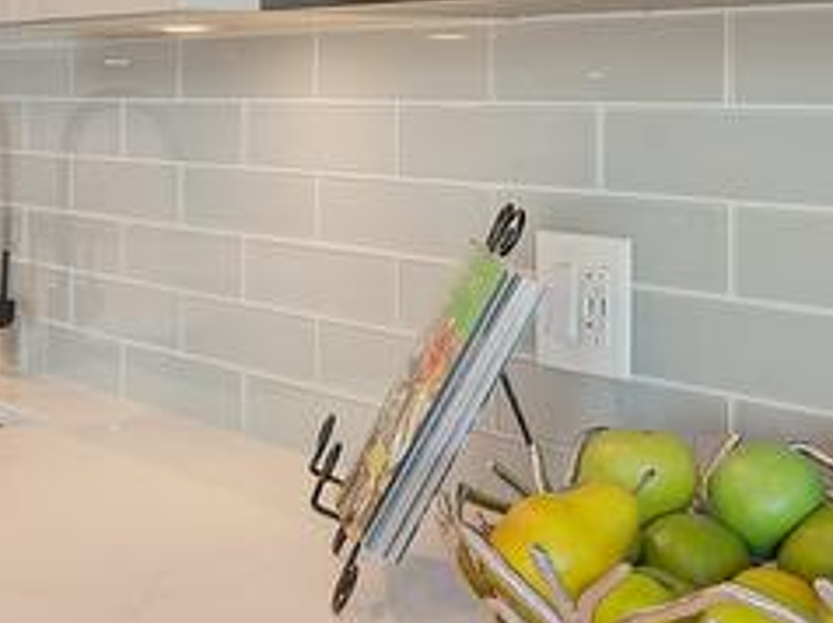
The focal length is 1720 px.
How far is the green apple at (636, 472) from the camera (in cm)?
108.9
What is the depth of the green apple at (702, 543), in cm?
102.1
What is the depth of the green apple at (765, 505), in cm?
104.1
